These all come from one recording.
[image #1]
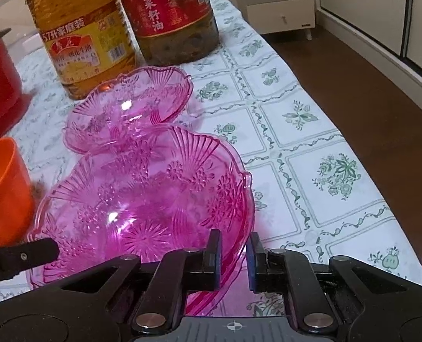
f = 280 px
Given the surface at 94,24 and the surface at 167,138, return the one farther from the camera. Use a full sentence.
As for the surface at 94,24 and the surface at 167,138, the farther away is the surface at 94,24.
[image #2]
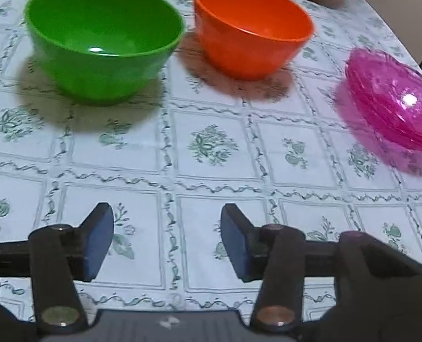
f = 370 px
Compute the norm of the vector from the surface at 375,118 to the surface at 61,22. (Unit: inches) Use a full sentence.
The real-world distance between the surface at 375,118 and the surface at 61,22 is approximately 14.2 in.
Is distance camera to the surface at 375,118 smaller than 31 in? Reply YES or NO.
YES
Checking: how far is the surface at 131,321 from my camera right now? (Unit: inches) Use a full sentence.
Judging by eye, the surface at 131,321 is 2.4 in from the camera.
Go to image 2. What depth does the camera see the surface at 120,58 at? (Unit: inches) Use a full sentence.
From where the picture was taken, the surface at 120,58 is about 10.3 in away.
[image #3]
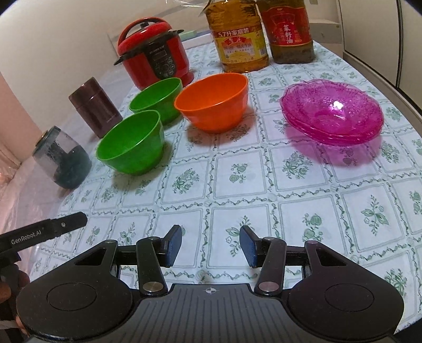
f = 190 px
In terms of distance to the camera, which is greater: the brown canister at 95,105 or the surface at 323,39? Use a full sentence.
Of the pair the brown canister at 95,105 and the surface at 323,39, the one farther out is the surface at 323,39.
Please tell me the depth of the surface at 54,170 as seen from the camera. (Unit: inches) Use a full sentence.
Looking through the camera, the surface at 54,170 is about 15.2 in away.
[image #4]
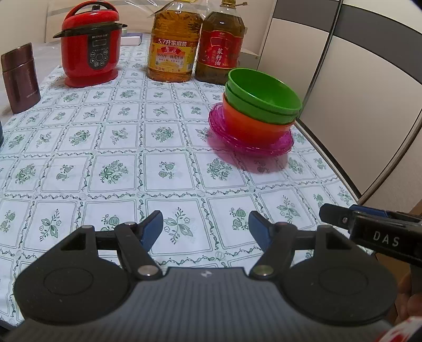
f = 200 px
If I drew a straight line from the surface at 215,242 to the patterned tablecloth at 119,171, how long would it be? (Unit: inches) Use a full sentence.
Between the surface at 215,242 and the patterned tablecloth at 119,171, the distance is 7.1 in.
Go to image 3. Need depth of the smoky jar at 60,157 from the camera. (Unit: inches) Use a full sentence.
The photo places the smoky jar at 60,157 at a depth of 15.1 in.
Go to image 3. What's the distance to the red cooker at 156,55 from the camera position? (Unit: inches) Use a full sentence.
The range from the camera to the red cooker at 156,55 is 19.3 in.
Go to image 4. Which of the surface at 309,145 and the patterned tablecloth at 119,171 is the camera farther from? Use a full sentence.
Of the surface at 309,145 and the patterned tablecloth at 119,171, the more distant from the viewpoint is the surface at 309,145.
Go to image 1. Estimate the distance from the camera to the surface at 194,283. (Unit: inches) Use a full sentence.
In camera coordinates, the surface at 194,283 has a depth of 3.4 in.
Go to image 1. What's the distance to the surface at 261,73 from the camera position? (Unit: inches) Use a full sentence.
Measured from the camera, the surface at 261,73 is 15.6 in away.
